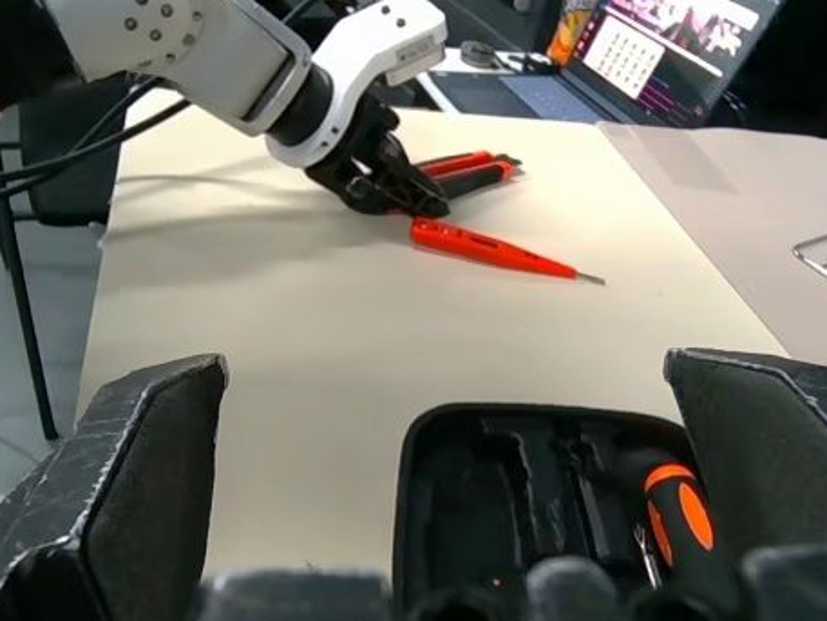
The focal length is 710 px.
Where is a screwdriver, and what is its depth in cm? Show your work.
Location: (447, 239)
Edge pixels: (411, 228), (604, 284)
Size in pixels = sqrt((604 - 411)**2 + (284 - 228)**2) = 201 px
Real size ~ 12.6 cm
Distance = focal length * real size / size in pixels = 710 * 12.6 / 201 = 44.5 cm
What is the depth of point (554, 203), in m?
0.516
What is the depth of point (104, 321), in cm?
34.8
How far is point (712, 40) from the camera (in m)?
0.804
